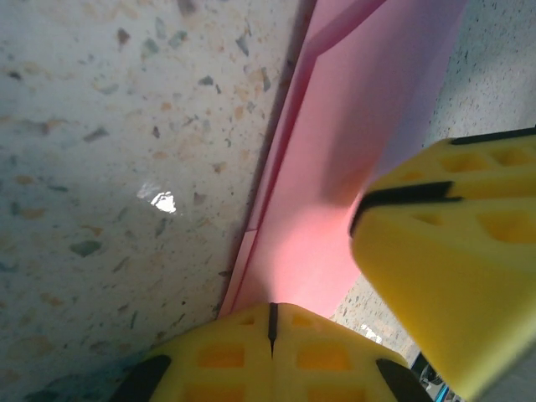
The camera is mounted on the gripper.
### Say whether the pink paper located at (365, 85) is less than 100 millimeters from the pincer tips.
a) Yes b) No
a

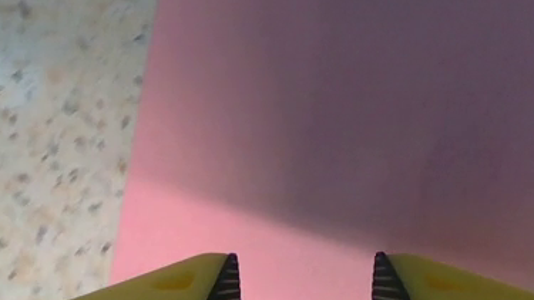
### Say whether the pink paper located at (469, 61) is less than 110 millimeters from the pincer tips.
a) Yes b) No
a

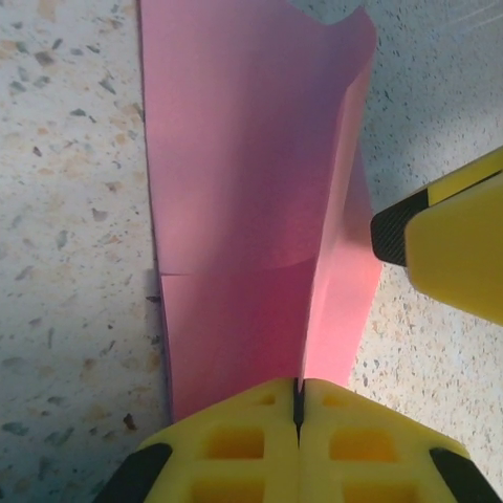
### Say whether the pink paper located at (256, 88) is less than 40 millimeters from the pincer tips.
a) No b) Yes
a

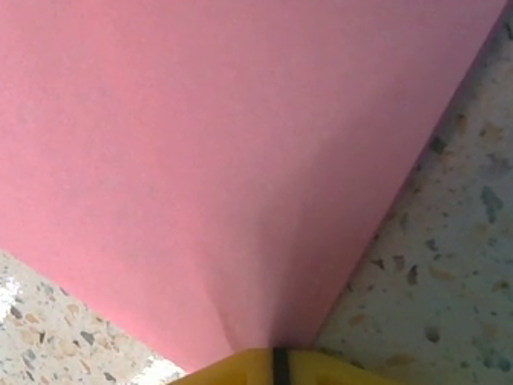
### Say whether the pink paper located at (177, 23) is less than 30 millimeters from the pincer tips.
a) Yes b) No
b

